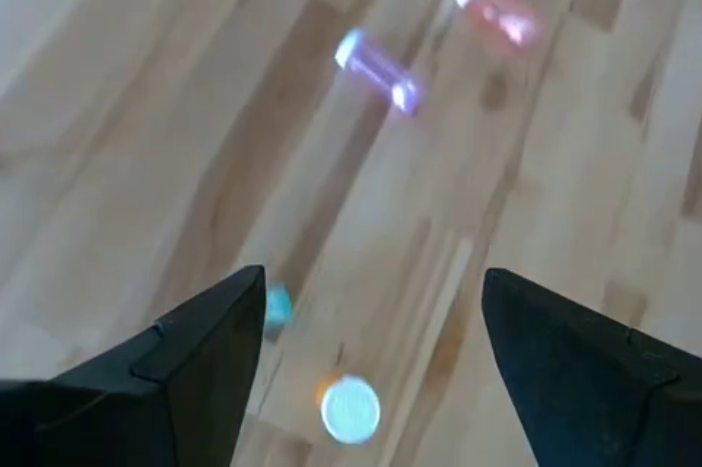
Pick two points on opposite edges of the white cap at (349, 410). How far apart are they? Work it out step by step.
Actual size ≈ 2.7 cm
Edge pixels: (321, 410), (380, 410)
Apparent size = 380 - 321 = 59 px
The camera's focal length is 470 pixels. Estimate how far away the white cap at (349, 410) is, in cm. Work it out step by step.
Depth = focal length × actual size / apparent size = 470 × 2.7 / 59 = 21.5 cm
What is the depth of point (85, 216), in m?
0.28
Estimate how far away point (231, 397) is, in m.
0.08
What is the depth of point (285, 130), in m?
0.32
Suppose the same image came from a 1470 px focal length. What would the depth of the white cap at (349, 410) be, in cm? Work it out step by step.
Depth = focal length × actual size / apparent size = 1470 × 2.7 / 59 = 67.3 cm
